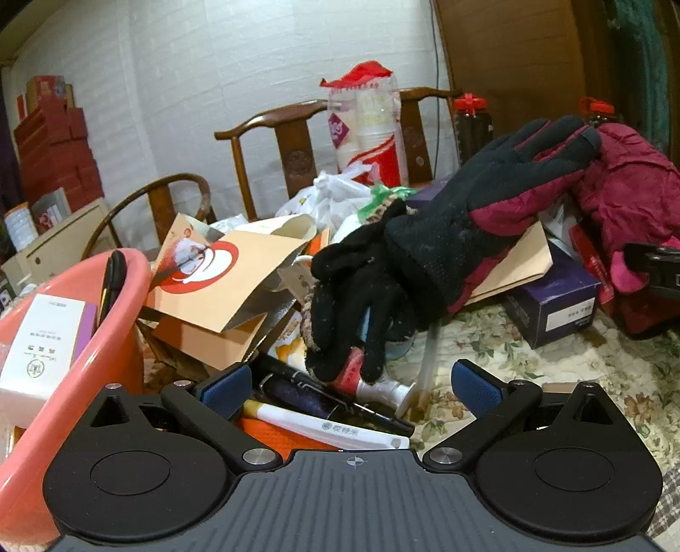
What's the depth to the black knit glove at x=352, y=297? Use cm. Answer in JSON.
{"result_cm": 20.2}
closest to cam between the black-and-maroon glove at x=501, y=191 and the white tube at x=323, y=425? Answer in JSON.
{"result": "white tube"}
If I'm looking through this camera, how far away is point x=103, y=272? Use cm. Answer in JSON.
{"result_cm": 24.9}
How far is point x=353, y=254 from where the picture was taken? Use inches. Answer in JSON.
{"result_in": 9.0}
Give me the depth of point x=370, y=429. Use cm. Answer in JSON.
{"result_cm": 16.7}
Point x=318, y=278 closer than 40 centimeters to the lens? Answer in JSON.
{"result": true}
